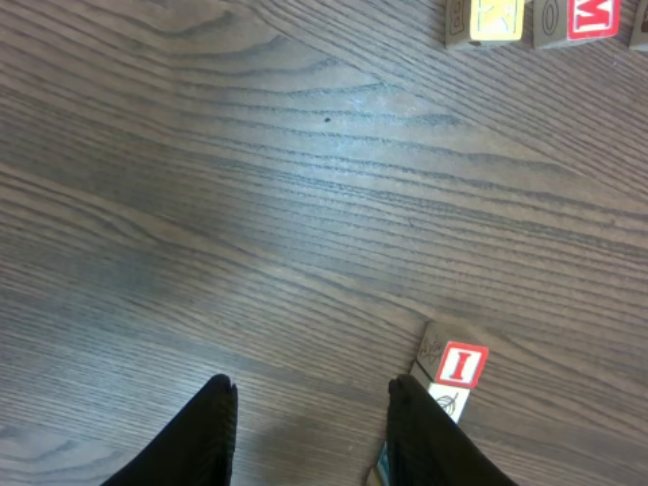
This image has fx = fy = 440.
Measured from the camera, the farther of the point at (154, 123) and the point at (124, 417) is the point at (124, 417).
Along the camera's viewing axis, the point at (100, 381) is 27.3 centimeters out.
In this image, the depth of the point at (574, 76) is roughly 28.1 centimeters.
From where the picture was taken, the point at (483, 285) is about 30.6 centimeters away.
distance from the point at (154, 123) to the point at (574, 76) is roughly 25.9 centimeters
The point at (446, 358) has a depth from the camera of 27.9 centimeters.
The z-distance from the camera to the point at (582, 219) is 30.8 centimeters.
Straight-line distance, the point at (100, 381) to the point at (446, 358): 22.0 centimeters.
